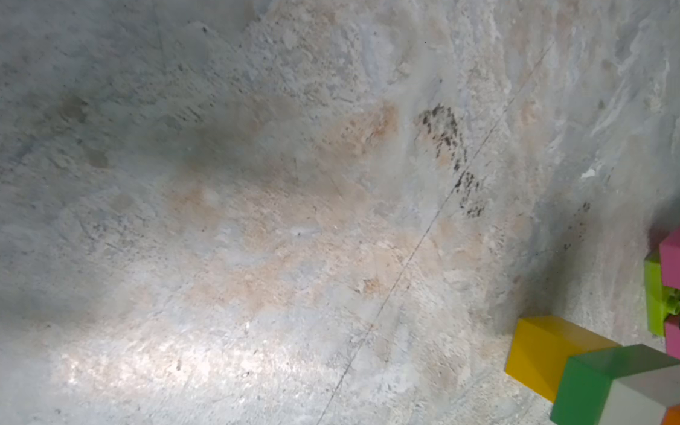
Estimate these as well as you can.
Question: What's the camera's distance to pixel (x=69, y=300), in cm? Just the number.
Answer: 11.7

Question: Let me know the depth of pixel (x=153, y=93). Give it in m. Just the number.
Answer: 0.120

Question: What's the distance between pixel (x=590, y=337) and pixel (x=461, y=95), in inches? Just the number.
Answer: 5.5

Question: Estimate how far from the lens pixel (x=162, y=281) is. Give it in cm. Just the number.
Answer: 13.0

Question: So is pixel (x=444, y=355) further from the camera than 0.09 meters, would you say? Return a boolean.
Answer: true

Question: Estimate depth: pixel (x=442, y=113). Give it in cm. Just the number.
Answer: 17.5

